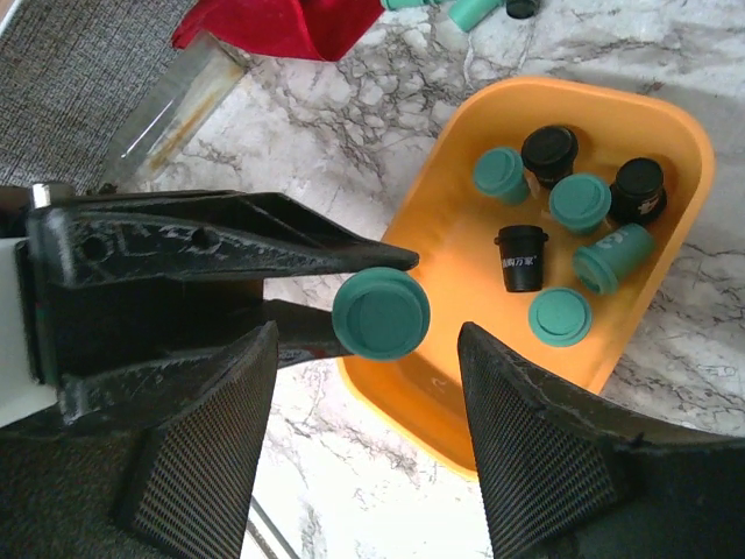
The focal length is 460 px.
### Test item: indicate whether the red cloth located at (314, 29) is located left or right of the gripper.
Left

### how far ahead along the gripper direction is the red cloth
43.1cm

